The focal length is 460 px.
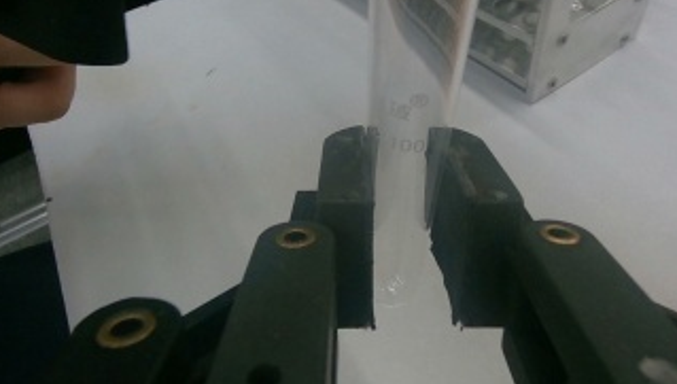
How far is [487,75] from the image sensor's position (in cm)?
29.7

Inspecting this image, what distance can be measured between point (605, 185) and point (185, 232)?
222 millimetres

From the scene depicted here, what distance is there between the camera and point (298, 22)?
379 millimetres

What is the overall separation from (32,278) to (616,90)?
1.260 ft

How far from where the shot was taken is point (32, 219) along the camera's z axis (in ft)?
3.927

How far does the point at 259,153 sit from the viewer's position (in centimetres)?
28.4

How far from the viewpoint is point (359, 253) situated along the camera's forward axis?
0.261 ft

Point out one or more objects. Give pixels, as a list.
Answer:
- clear glass tube (410, 77)

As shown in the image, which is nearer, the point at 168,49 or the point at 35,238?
the point at 168,49

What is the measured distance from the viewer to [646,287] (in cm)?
19.1

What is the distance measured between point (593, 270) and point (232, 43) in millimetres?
357

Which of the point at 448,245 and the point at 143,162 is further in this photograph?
the point at 143,162

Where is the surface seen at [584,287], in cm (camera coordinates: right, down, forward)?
(3.3, 1.3, 6.0)

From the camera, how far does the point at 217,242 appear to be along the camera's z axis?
247 millimetres

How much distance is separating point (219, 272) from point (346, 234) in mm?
170

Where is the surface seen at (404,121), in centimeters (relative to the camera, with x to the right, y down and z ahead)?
(1.1, -1.2, 7.7)

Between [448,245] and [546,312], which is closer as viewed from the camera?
[546,312]

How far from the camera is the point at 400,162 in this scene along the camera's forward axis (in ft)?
0.271
